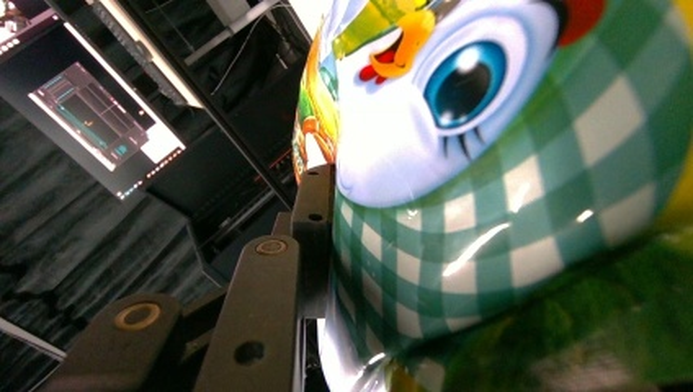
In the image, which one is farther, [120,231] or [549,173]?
[120,231]

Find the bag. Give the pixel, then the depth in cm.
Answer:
[509, 187], 5.8 cm

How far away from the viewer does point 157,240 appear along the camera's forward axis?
2.117 meters

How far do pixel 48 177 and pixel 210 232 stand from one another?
837 mm

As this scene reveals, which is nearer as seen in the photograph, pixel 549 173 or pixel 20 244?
pixel 549 173

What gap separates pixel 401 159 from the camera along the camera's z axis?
0.071 m

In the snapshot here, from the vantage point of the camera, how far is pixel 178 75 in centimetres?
100.1

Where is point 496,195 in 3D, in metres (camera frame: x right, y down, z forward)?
(0.025, 0.000, 0.059)

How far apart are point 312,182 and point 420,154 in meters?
0.058

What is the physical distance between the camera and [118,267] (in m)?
2.065

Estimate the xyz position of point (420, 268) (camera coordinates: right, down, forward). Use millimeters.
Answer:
(15, 14, 69)

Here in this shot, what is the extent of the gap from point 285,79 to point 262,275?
176.9cm

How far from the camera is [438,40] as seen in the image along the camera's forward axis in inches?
2.53

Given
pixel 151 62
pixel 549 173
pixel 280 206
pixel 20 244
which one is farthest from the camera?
pixel 20 244

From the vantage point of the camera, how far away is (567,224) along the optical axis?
0.053m

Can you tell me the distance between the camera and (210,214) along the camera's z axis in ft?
6.631

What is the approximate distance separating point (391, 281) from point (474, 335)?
0.062 ft

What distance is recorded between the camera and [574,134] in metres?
0.052
